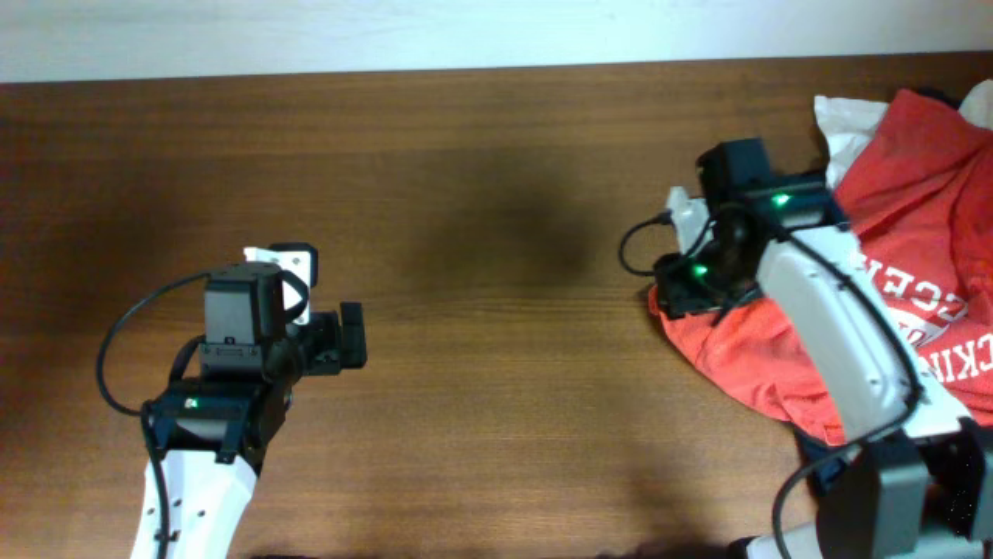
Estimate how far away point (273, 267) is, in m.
0.59
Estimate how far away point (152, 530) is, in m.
0.47
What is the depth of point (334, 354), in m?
0.69
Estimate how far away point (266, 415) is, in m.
0.53
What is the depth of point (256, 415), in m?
0.52
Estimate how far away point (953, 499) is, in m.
0.46
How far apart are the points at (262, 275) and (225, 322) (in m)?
0.05
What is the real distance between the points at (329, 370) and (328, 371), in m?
0.002
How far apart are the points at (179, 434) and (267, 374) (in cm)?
8.6
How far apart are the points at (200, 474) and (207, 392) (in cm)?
6.4
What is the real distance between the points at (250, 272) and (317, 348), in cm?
13.5
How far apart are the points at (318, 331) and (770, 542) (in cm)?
46.3
